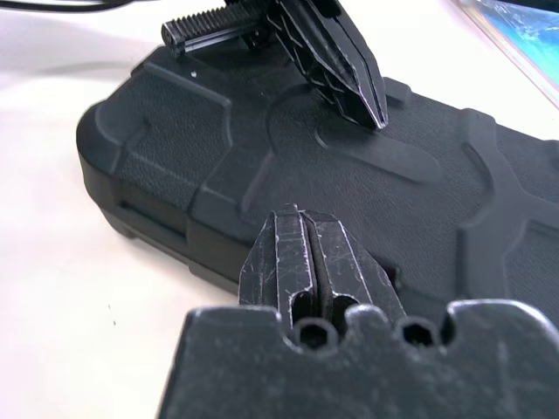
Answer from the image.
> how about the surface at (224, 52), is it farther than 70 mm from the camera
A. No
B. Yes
B
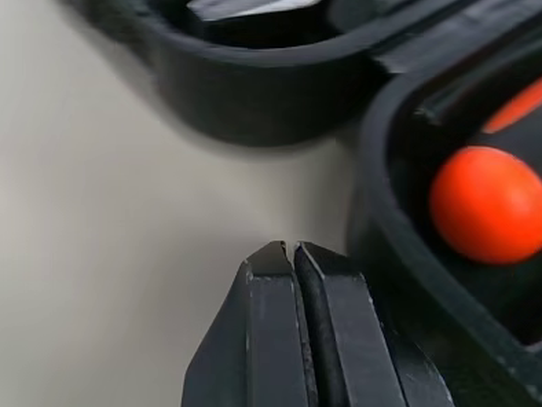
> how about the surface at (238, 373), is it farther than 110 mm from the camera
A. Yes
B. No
B
